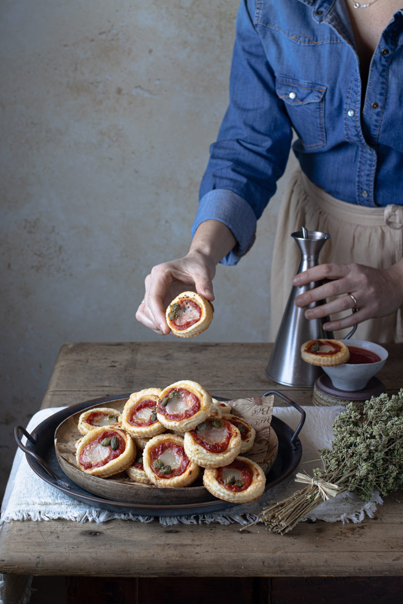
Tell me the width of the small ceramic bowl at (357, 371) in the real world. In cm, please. 8.7
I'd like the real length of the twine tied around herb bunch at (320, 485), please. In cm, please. 5.2
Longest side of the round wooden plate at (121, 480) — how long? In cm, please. 23.6
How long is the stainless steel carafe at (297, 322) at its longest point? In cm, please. 23.4
